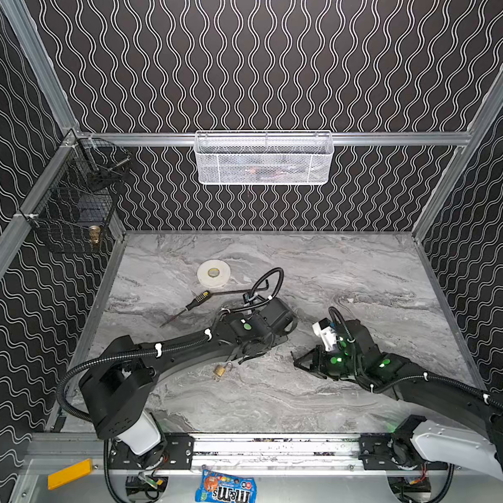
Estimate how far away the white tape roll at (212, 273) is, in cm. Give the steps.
Opposite edges: (201, 284), (224, 262)
Real size ≈ 11.5 cm
Apparent size = √((224 − 201)² + (284 − 262)²) = 32 px
Focal length ≈ 310 px
Depth = focal length × real size ÷ apparent size = 310 × 11.5 ÷ 32 = 111.4 cm
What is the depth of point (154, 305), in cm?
101.8
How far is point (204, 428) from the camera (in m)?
0.795
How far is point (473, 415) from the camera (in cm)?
47.4
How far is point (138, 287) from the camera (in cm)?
107.0
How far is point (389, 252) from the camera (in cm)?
117.2
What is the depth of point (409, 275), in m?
1.099
